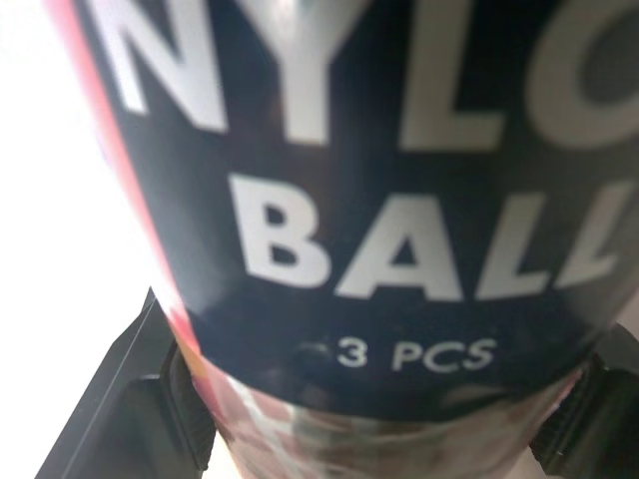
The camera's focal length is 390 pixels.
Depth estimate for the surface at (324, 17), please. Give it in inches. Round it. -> approximately 1 in
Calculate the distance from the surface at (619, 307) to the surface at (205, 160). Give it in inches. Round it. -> approximately 2 in
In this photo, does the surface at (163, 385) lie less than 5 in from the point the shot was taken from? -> yep
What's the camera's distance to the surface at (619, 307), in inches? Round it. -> approximately 2 in
